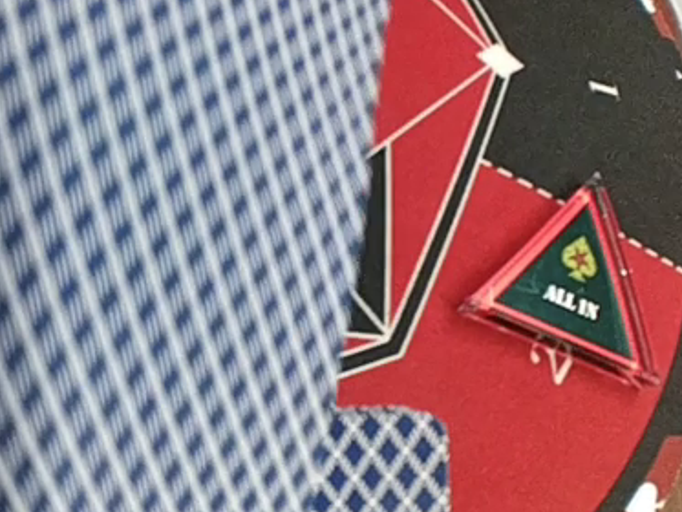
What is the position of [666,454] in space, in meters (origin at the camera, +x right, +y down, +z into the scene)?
(0.104, 0.061, 0.170)

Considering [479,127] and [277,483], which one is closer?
[277,483]

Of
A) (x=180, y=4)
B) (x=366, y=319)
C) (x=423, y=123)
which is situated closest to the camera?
(x=180, y=4)

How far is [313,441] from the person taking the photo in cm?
6.7

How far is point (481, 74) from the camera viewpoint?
0.201 meters

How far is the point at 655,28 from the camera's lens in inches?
9.45

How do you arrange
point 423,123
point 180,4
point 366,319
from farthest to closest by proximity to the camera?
point 423,123
point 366,319
point 180,4

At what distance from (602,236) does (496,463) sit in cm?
7.8

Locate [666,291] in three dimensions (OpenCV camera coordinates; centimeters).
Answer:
(11.1, 1.1, 19.0)

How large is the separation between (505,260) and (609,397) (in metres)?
0.053

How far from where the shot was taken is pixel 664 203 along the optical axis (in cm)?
20.4

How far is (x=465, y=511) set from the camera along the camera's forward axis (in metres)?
0.150

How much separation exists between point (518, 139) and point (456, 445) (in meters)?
0.100

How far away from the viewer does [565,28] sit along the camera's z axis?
8.74 inches

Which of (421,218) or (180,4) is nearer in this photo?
(180,4)

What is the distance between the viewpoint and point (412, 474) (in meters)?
0.068

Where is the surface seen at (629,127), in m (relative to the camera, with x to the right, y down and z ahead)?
(0.109, -0.048, 0.212)

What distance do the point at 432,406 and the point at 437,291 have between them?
0.104ft

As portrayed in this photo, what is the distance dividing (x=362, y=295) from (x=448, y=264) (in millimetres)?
28

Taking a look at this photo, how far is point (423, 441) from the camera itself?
7.0 cm

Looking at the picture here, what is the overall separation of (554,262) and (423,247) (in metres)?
0.041

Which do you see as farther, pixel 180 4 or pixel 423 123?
pixel 423 123

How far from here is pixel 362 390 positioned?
15.5 centimetres
